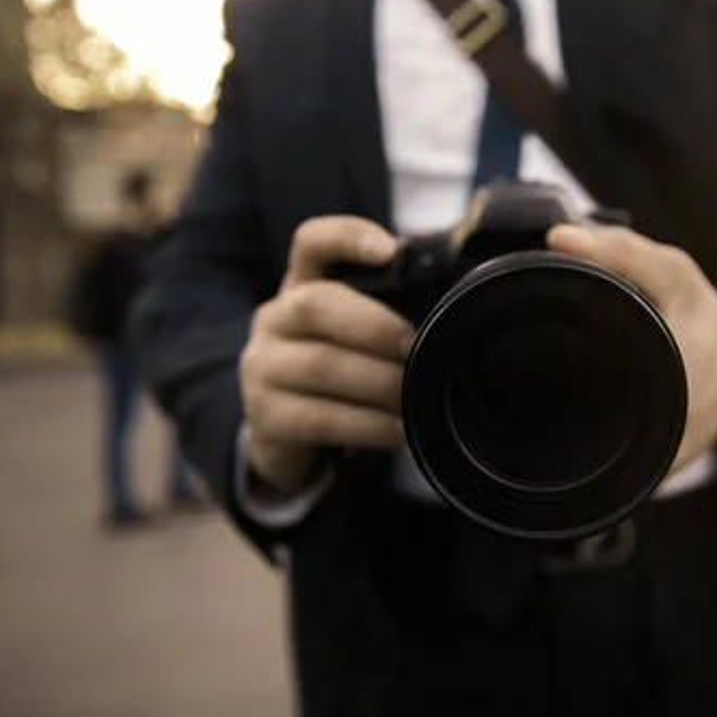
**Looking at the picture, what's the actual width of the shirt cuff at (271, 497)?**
approx. 0.2 feet

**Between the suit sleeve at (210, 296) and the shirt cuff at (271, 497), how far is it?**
approx. 0.5 feet

